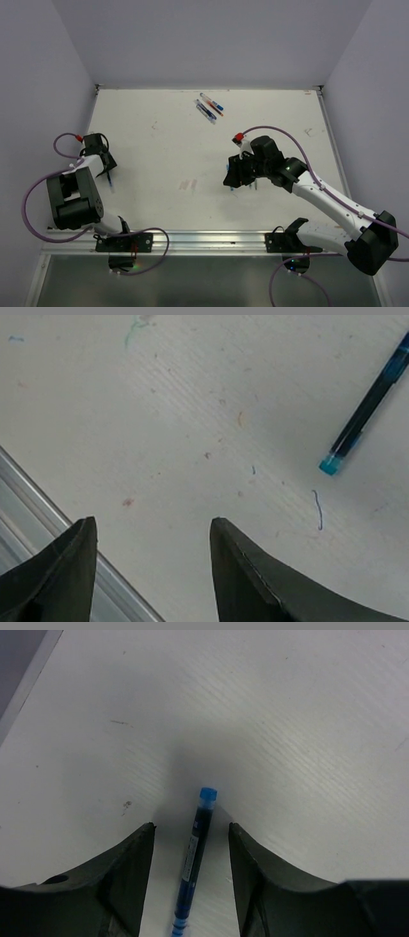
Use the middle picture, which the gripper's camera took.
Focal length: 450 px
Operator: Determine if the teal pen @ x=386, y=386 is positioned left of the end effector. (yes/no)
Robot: No
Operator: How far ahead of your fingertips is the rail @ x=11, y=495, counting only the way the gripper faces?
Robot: 12.5 cm
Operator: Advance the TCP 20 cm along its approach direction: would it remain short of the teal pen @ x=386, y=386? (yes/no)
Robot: No
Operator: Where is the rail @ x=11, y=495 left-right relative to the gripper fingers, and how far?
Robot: 12.0 cm left
